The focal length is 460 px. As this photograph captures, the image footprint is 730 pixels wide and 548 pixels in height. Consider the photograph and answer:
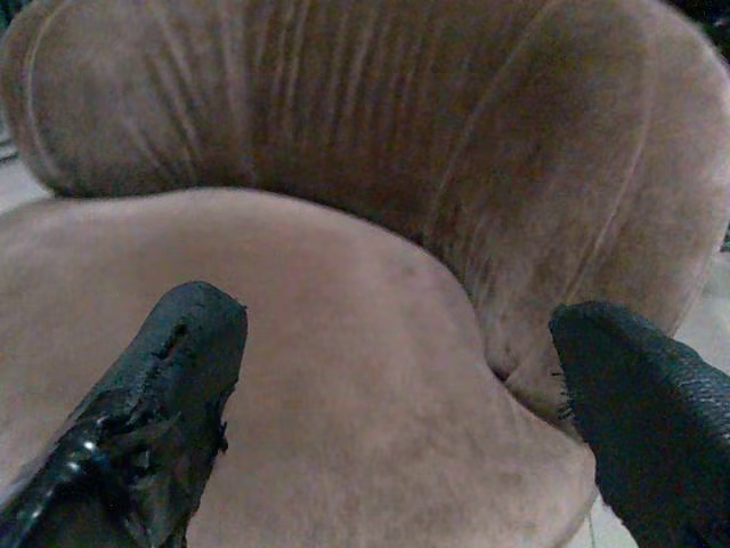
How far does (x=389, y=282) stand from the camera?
511 millimetres

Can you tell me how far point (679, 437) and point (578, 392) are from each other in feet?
0.102

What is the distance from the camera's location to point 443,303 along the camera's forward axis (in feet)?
1.629

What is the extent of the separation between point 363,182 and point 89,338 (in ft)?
1.205

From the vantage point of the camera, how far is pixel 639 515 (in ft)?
0.254

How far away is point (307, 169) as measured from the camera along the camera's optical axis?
656mm

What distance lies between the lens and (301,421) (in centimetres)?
33.8

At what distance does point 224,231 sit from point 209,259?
0.073 m

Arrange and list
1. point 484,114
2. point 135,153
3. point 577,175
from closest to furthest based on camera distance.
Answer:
point 577,175 < point 484,114 < point 135,153

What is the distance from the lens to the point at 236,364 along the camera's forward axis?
0.313 feet

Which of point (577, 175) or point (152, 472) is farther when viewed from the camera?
point (577, 175)

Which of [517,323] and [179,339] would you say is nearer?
[179,339]

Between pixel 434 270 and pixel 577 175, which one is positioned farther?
pixel 434 270

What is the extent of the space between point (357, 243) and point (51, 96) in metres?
0.415

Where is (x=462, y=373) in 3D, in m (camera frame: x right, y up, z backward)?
(0.084, -0.090, -0.408)

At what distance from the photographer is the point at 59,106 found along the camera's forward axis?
1.896 ft

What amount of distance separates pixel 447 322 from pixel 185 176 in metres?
0.446

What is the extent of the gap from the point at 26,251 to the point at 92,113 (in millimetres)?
213

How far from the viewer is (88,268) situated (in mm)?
455

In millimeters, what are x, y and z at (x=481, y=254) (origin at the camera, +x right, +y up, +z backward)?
(116, 16, -468)

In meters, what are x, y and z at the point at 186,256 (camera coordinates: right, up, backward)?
(-0.189, 0.014, -0.492)

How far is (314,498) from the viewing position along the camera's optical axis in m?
0.299

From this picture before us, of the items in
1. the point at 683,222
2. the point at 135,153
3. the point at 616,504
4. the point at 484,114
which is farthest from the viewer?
the point at 135,153
